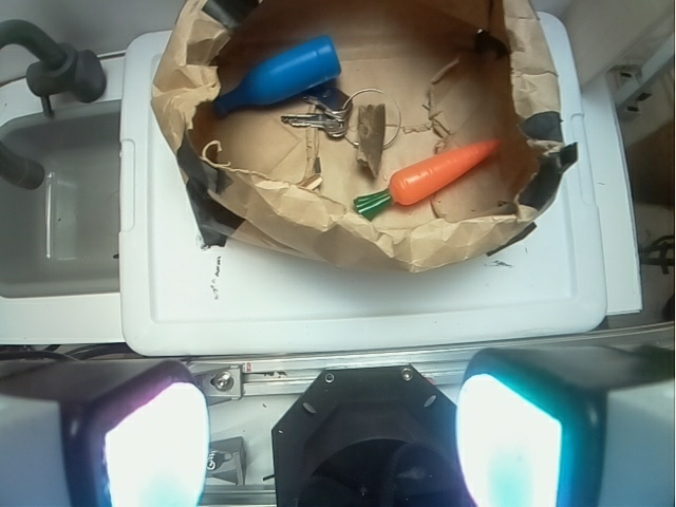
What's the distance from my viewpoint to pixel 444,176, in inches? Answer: 11.1
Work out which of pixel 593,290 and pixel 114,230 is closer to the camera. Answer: pixel 593,290
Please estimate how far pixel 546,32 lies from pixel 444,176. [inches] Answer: 6.9
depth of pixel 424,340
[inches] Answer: 11.4
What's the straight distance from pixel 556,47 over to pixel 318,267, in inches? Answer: 11.6
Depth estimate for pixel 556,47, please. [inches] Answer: 11.5
